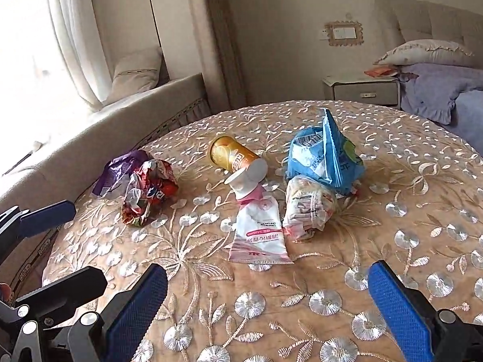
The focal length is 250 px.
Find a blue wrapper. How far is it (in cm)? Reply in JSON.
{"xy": [320, 153], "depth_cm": 25.6}
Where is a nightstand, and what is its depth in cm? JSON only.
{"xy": [363, 88], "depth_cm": 137.7}
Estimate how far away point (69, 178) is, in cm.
41.7
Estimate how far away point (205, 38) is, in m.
1.050
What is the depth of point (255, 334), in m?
0.157
